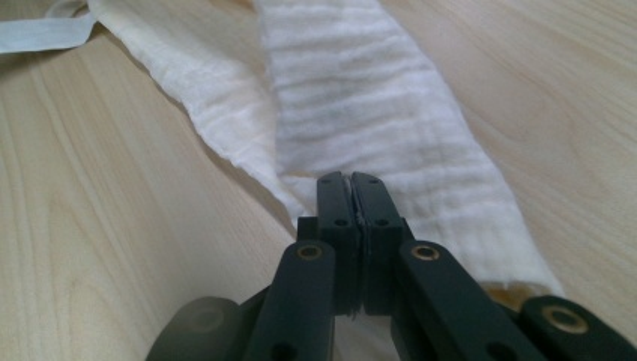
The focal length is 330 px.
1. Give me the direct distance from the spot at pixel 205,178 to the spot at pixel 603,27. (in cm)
roughly 18.4 cm
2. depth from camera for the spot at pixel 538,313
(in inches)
roughly 2.2 in
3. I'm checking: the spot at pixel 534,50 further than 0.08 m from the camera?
yes
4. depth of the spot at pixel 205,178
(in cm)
roughly 13.3 cm
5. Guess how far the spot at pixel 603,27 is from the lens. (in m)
roughly 0.143 m
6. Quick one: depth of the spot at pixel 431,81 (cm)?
roughly 12.8 cm
